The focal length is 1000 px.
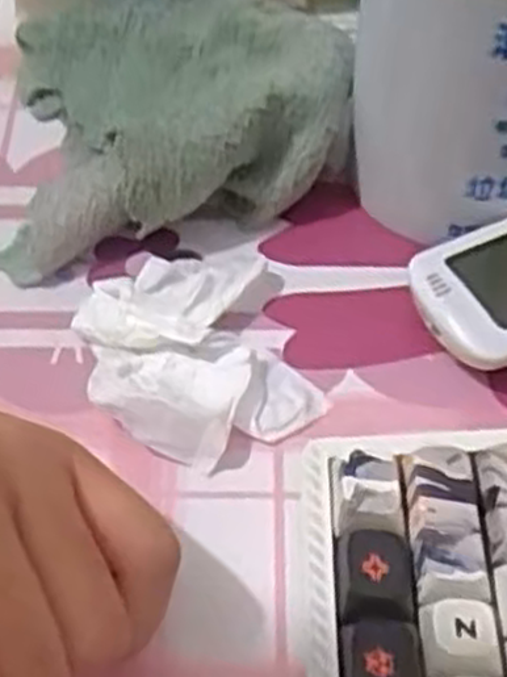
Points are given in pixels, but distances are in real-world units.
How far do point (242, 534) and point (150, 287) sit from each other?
8.8 centimetres

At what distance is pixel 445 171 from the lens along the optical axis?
366mm

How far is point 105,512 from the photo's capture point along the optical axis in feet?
0.758

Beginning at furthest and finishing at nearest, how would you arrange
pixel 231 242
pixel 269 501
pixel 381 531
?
pixel 231 242 → pixel 269 501 → pixel 381 531

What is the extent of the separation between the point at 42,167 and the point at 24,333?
0.074 meters

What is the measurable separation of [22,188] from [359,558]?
7.51 inches

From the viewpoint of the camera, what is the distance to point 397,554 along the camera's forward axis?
0.798 ft

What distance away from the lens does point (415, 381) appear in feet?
1.019

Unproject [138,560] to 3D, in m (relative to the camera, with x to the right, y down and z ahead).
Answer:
(-0.027, 0.052, 0.228)

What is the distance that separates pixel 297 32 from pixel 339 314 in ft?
0.327

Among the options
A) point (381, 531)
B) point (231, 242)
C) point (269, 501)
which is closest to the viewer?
point (381, 531)

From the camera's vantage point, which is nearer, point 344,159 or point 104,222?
point 104,222

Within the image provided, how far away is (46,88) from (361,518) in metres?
0.223

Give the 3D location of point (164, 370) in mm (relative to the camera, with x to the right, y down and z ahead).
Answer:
(-27, 10, 305)

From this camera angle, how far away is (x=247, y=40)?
1.187ft

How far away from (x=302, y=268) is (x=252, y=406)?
6.2 centimetres

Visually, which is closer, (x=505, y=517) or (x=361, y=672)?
(x=361, y=672)

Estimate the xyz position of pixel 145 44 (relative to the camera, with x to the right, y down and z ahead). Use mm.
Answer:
(-42, -112, 392)

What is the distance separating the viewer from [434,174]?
0.369 meters

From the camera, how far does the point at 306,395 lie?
30.5cm

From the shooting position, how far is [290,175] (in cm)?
33.7

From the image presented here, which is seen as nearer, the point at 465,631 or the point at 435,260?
the point at 465,631

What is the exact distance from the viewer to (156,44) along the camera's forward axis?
0.388 m
